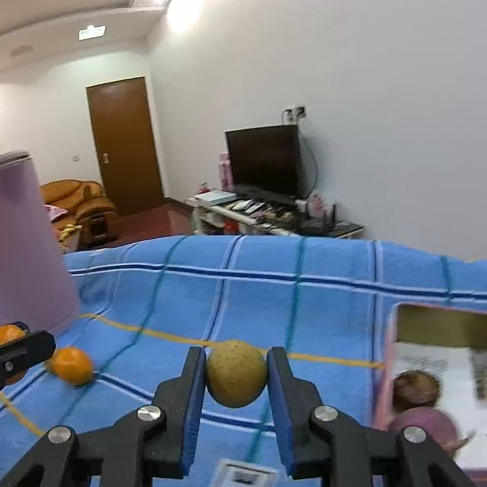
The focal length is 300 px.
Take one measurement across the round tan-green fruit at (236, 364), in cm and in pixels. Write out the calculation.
Real size ≈ 2.8 cm
Endpoints: (236, 340), (236, 408)
Size in pixels = 408 - 340 = 68 px
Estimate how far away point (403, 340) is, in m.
0.24
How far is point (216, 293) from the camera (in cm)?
31.9
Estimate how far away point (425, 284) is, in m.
0.25
